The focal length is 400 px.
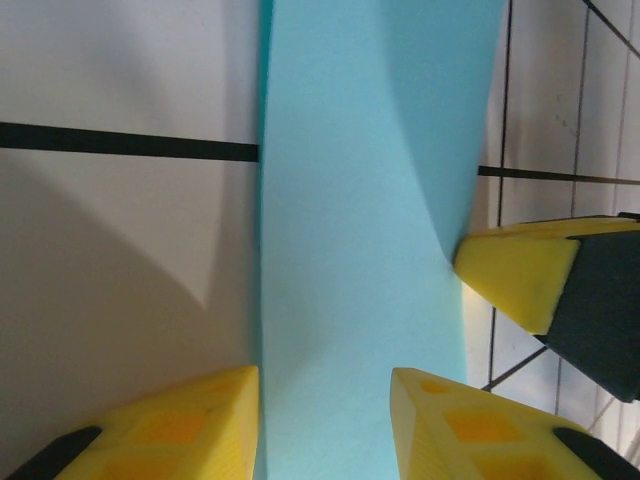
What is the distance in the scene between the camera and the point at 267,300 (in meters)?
0.10

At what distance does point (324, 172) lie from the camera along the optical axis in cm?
10.6

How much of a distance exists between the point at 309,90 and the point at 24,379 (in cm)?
8.5

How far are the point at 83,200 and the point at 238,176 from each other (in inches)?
1.24

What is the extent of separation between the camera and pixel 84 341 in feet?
0.23

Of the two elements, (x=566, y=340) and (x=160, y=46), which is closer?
(x=160, y=46)

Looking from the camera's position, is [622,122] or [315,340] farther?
[622,122]

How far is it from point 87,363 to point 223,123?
0.05 metres

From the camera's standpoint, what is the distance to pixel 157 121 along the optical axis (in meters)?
0.08

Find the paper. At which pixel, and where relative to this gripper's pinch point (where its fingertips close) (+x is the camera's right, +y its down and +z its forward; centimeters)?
(359, 201), offset (1.1, -4.6, 2.2)

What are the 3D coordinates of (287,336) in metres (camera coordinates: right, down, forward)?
(-0.008, 0.024, 0.103)

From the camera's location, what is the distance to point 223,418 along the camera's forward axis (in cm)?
6.7

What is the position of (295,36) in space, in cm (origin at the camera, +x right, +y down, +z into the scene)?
(-0.6, -5.0, 9.5)

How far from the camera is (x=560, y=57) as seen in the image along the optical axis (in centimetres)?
20.7

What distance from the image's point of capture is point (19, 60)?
2.43 inches

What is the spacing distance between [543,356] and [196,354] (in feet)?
0.72

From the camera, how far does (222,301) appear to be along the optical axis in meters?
0.09
